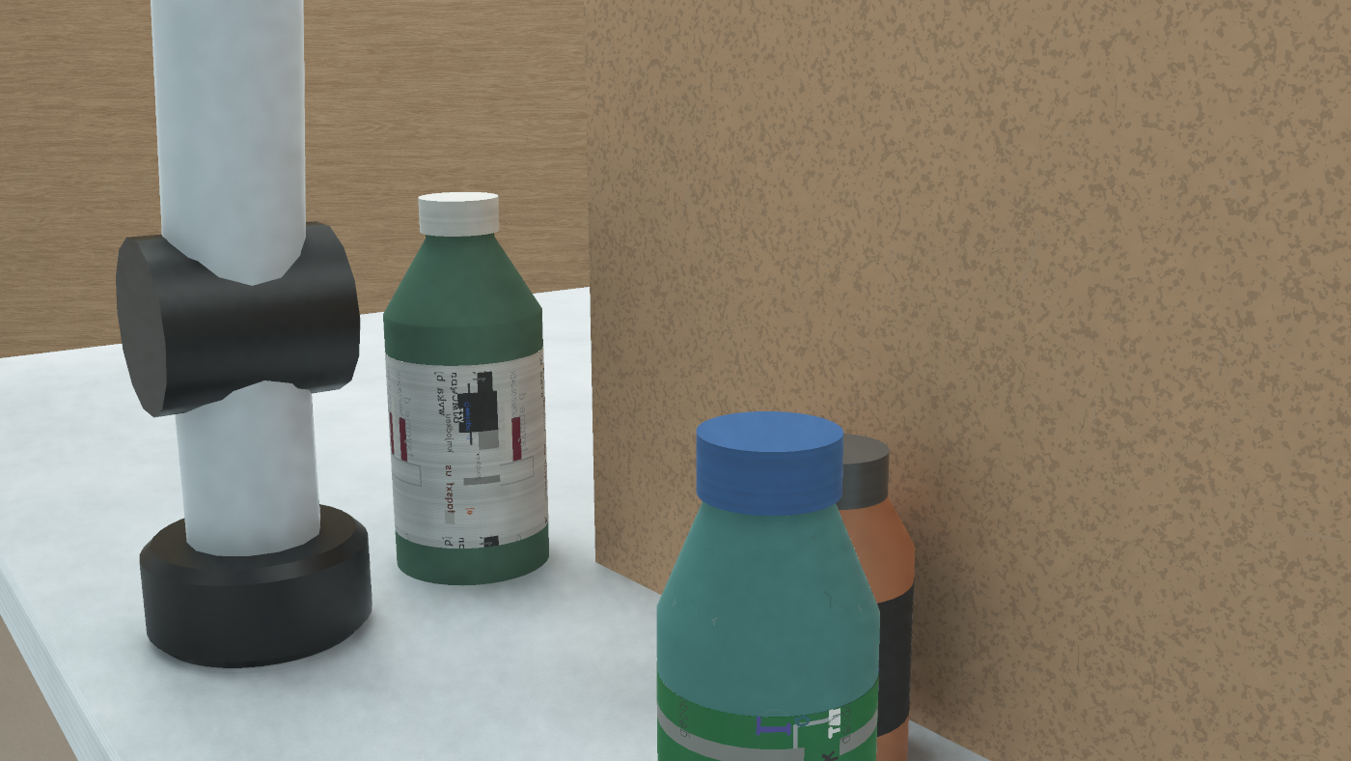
For this image, determine the depth of point (1039, 327). Use a full sentence.
Answer:
The distance between the lens and point (1039, 327) is 37.8cm.
Compute the depth of the bottle located at (767, 605) in camera coordinates. Use a full sentence.
Answer:
From where the picture was taken, the bottle located at (767, 605) is about 28.0cm away.
Quick one: point (400, 462) or point (977, 689), which is farther out from the camera? Use a full sentence.
Answer:
Comparing how far point (977, 689) and point (400, 462) are from the camera, the farther is point (400, 462).
the depth at point (1171, 728)? Use a full sentence.
Answer:
The camera sees point (1171, 728) at a depth of 36.4cm.
Determine the additional camera distance of point (396, 524) over point (219, 556). Use a full sentence.
Answer:
Depth-wise, point (396, 524) exceeds point (219, 556) by 8.0cm.
Would you say point (709, 380) sits under 97cm away from the camera? Yes or no?
Answer:
Yes.
